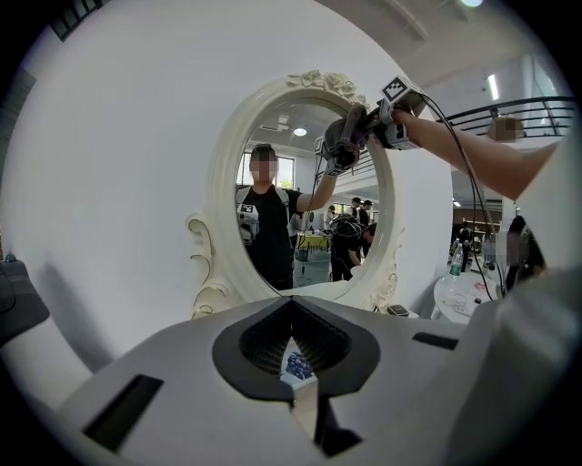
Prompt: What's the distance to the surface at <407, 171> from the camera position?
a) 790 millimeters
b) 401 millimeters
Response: b

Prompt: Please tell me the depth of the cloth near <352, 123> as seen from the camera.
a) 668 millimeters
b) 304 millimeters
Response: b

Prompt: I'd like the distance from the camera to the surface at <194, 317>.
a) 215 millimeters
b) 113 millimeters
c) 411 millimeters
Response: a

